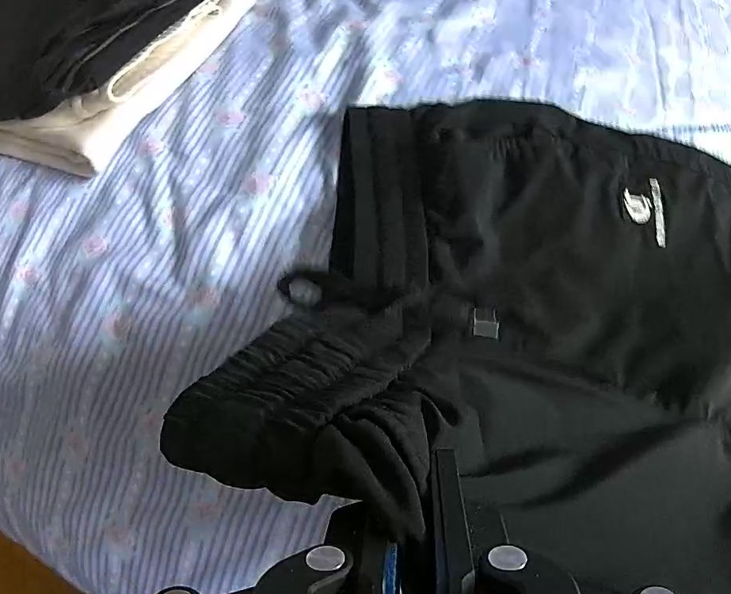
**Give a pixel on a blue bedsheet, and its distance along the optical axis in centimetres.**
104,279, 31 centimeters

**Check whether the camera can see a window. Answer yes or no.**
No

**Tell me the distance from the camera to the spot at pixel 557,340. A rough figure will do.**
30 centimeters

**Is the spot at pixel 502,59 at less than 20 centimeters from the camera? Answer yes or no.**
No

